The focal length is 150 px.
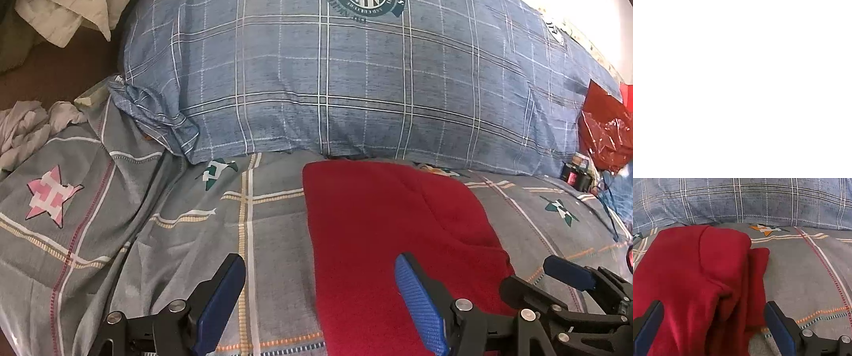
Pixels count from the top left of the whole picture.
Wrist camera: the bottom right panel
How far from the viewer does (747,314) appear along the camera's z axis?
171 mm

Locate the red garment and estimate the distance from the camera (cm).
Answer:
(694, 289), 16.4 cm

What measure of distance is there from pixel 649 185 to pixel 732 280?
1.409ft

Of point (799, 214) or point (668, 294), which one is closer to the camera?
point (668, 294)

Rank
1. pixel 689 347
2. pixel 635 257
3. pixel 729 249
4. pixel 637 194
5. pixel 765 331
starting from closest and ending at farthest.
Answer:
1. pixel 689 347
2. pixel 765 331
3. pixel 729 249
4. pixel 635 257
5. pixel 637 194

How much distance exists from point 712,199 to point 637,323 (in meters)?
0.381

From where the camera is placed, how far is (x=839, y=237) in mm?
336

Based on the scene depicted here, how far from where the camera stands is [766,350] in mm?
161

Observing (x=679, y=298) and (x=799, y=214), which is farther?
(x=799, y=214)

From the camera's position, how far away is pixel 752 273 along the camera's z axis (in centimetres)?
21.2

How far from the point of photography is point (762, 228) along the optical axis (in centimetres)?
38.4

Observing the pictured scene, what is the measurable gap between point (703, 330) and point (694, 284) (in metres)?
0.061

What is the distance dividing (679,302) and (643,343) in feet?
0.299

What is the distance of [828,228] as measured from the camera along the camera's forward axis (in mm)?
381

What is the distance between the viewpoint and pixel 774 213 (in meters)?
0.393

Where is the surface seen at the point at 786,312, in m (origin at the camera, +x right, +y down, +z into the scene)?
(0.060, 0.061, 0.194)

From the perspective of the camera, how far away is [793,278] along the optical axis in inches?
9.36

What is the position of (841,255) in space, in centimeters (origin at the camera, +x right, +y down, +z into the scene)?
(20.8, -2.0, 26.7)

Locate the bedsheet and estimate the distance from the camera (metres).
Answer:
(820, 289), 0.214 metres

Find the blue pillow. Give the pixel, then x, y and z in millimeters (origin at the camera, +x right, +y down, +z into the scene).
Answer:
[734,178], at (-12, -231, 354)
